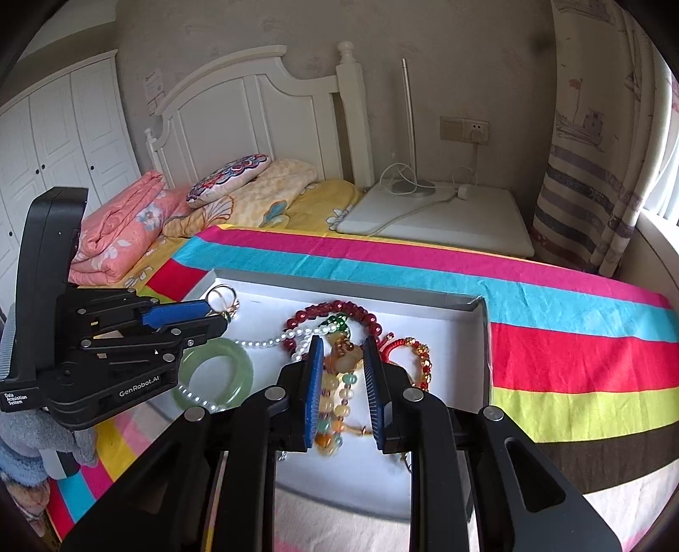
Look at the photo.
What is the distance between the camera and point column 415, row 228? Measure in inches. 25 inches
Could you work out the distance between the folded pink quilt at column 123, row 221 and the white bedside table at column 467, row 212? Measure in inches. 48 inches
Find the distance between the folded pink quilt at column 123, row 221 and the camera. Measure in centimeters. 75 centimeters
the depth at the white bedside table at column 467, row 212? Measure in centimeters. 66 centimeters
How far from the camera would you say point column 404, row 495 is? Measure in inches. 5 inches
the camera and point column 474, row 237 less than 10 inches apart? no
